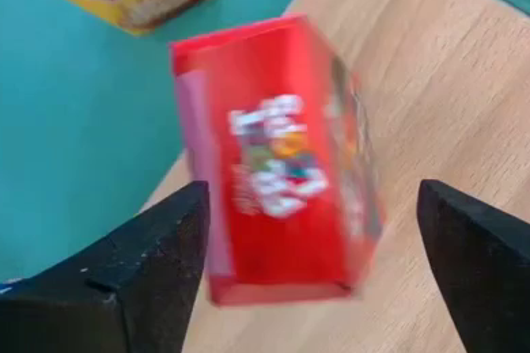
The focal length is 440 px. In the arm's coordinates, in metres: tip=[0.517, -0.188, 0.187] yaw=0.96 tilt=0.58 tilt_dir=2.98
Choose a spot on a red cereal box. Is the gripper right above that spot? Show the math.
Red cereal box: at (272, 112)
Going straight down, the gripper lands at: (327, 206)
Gap right in the picture: about -0.013 m
Gap up in the picture: about 0.024 m
Picture right, in the arm's axes = (cos(yaw), sin(yaw)) = (cos(0.96), sin(0.96)) = (0.574, 0.819)
Picture up, in the arm's axes = (-sin(yaw), cos(yaw)) = (-0.819, 0.574)
Move = gap right * picture right + gap up * picture up = -0.013 * (0.574, 0.819) + 0.024 * (-0.819, 0.574) = (-0.027, 0.003) m
New position = tip + move = (0.517, -0.188) + (-0.027, 0.003) = (0.490, -0.185) m
Distance to move = sqrt((-0.027)^2 + 0.003^2) = 0.027 m
Lined up (within 0.02 m)? 0.027 >= 0.02, so no
